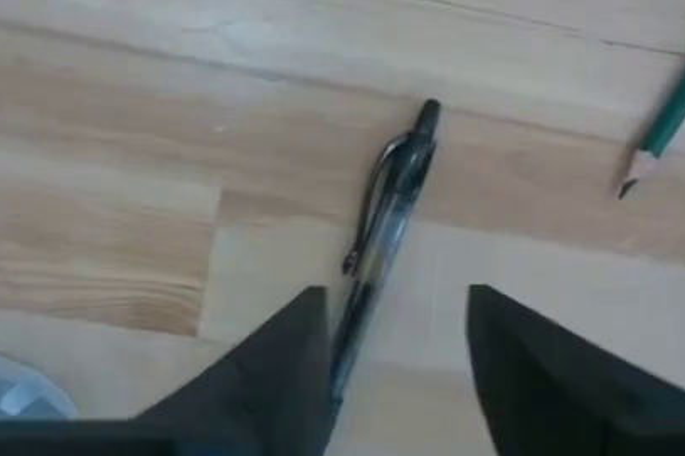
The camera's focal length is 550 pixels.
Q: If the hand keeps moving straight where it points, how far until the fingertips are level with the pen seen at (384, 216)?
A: 5.5 centimeters
